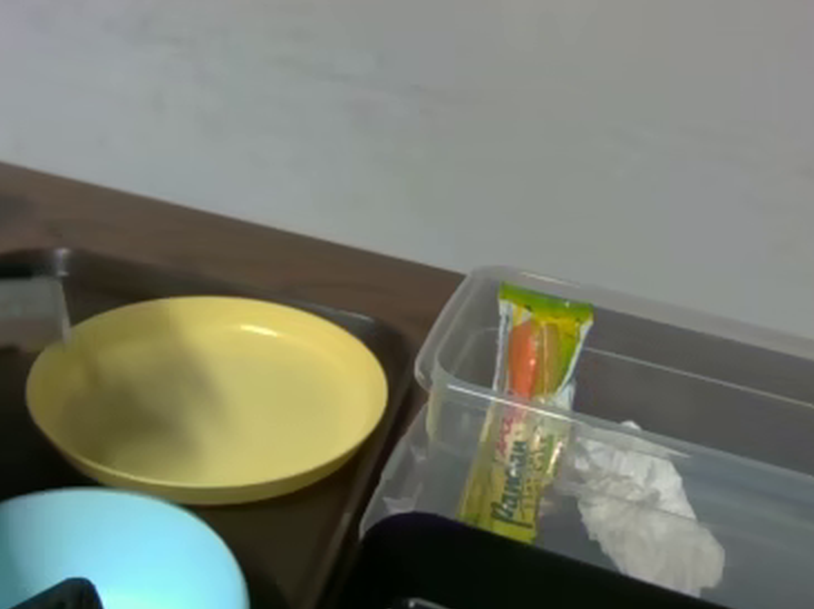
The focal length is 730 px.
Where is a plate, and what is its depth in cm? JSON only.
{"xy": [210, 393], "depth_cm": 40.7}
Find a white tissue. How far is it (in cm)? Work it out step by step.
Position in the image: (641, 520)
Opposite edges: (596, 541), (682, 489)
Apparent size = √((682 − 596)² + (541 − 489)²) = 100 px
Real size ≈ 4.5 cm
Distance = focal length × real size / apparent size = 730 × 4.5 / 100 = 32.9 cm
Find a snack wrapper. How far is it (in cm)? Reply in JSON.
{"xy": [547, 322], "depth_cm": 35.0}
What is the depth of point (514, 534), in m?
0.33
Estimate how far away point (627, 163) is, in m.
0.55
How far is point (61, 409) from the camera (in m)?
0.37
